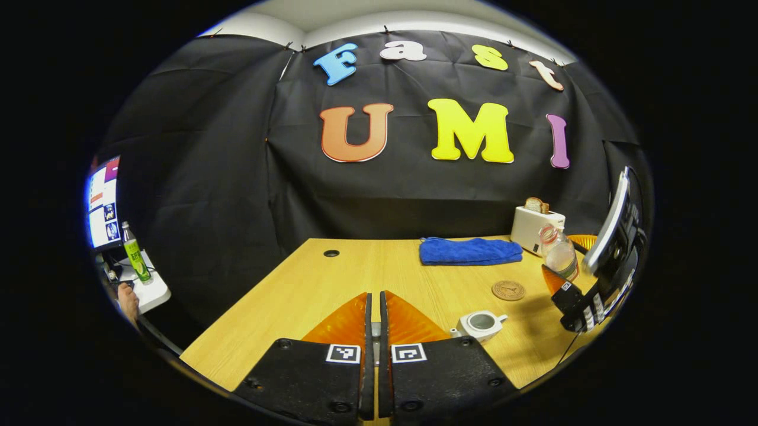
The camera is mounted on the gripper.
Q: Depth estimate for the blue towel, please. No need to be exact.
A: 53 centimetres
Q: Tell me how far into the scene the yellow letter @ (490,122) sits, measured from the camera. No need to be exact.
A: 55 centimetres
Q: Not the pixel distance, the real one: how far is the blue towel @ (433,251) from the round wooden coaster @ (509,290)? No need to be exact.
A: 26 centimetres
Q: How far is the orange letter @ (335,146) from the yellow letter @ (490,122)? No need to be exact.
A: 61 centimetres
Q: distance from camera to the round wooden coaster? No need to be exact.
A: 32 centimetres
